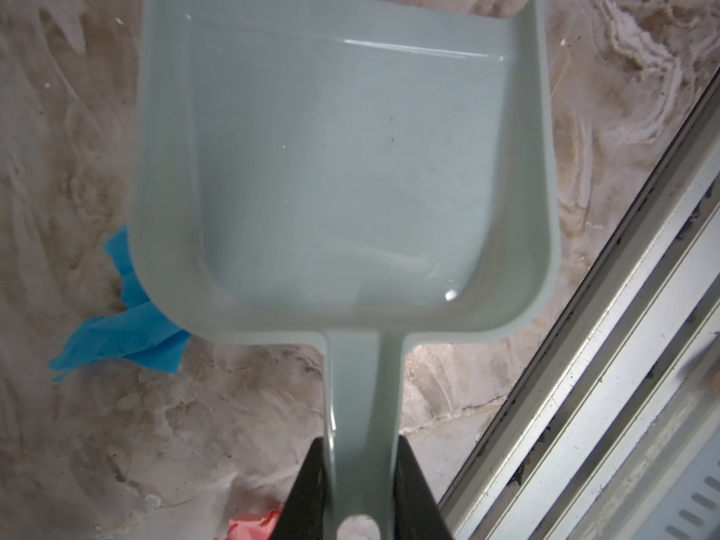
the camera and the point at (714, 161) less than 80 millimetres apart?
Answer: no
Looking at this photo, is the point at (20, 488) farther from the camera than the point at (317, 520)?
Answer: yes
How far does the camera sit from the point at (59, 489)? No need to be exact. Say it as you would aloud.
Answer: one hundred fifty-three millimetres
